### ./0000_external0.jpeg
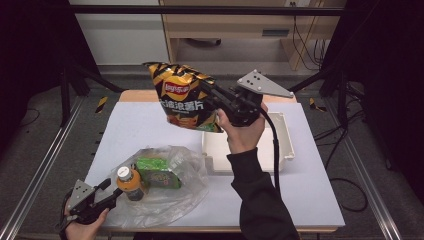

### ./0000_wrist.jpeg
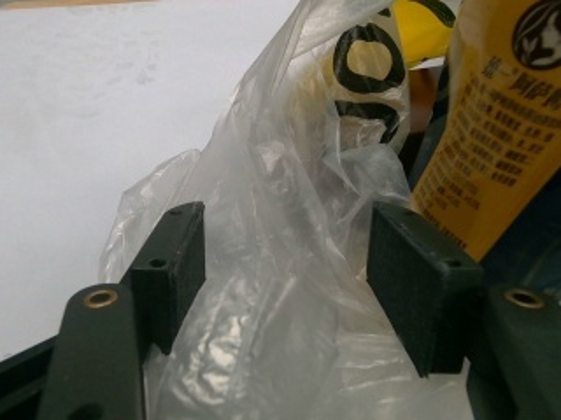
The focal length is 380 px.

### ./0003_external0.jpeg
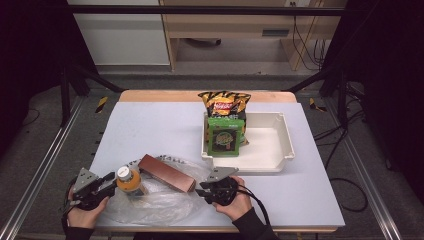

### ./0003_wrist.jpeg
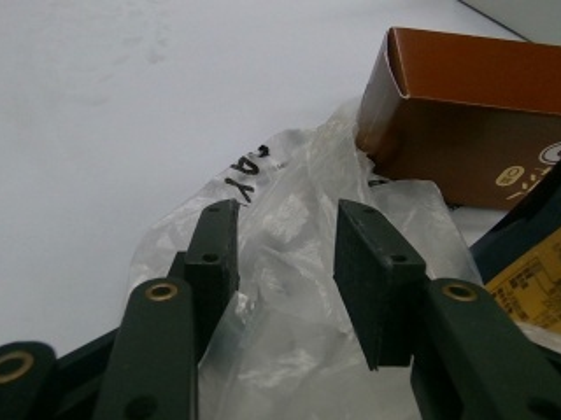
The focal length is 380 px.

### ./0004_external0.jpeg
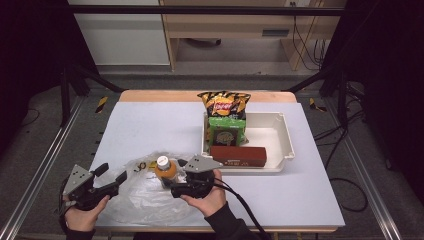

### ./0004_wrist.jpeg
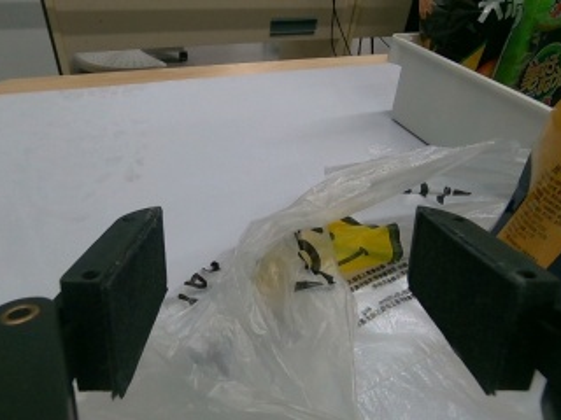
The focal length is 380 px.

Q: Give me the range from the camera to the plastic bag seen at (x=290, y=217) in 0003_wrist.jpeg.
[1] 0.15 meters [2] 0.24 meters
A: [1]
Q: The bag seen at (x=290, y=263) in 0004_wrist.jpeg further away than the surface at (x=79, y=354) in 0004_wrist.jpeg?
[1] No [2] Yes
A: [2]
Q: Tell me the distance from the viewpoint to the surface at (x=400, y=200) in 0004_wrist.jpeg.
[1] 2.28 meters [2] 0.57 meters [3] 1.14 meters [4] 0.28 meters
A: [4]
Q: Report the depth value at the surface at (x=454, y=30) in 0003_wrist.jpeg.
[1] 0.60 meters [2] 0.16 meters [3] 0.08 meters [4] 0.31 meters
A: [4]
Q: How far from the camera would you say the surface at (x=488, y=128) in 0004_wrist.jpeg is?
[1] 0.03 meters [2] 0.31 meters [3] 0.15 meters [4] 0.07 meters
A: [2]
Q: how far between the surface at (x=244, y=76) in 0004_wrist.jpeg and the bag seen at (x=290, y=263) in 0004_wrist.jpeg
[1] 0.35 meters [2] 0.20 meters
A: [1]
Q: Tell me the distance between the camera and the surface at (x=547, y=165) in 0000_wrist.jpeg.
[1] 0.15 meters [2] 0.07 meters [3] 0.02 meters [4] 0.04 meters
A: [2]
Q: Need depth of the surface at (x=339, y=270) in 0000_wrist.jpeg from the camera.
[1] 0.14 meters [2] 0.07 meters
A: [1]
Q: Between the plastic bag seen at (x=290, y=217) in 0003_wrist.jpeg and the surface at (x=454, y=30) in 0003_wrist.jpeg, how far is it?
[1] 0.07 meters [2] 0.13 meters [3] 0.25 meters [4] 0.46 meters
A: [3]
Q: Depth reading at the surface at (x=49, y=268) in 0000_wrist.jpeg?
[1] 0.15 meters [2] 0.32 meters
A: [1]
